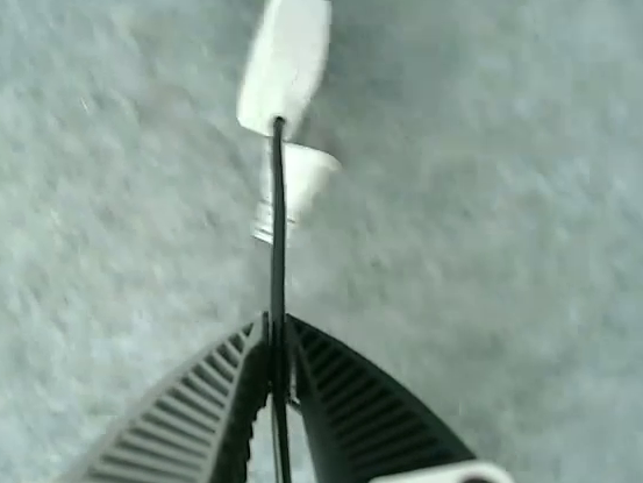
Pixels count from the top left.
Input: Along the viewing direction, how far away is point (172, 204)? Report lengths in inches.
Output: It's about 8.4 in away.
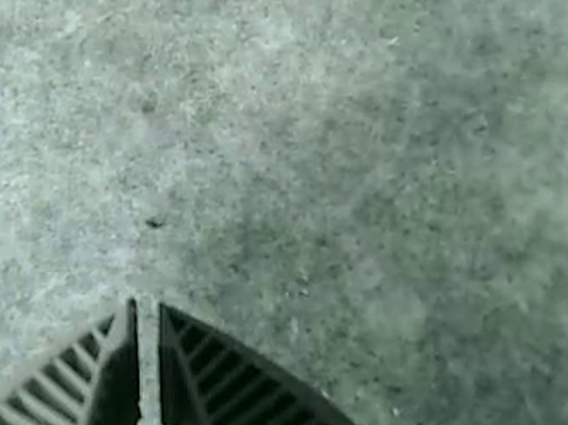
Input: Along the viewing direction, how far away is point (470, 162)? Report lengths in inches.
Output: It's about 5.6 in away.
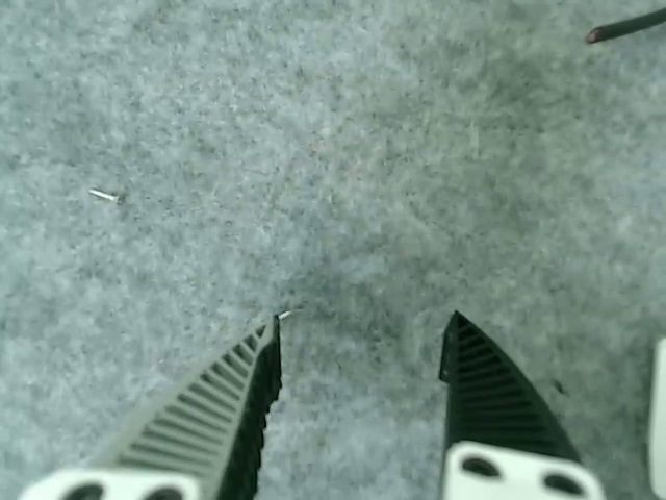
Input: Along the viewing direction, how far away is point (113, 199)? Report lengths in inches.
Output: It's about 4.8 in away.
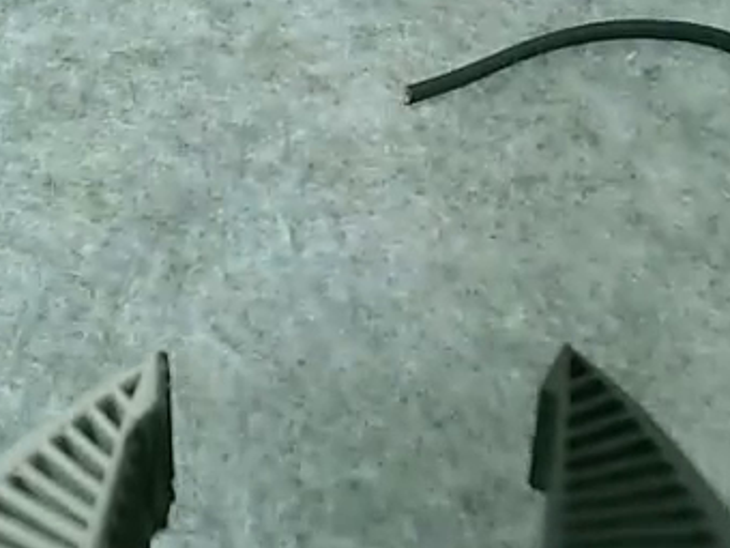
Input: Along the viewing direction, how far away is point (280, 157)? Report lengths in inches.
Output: It's about 7.6 in away.
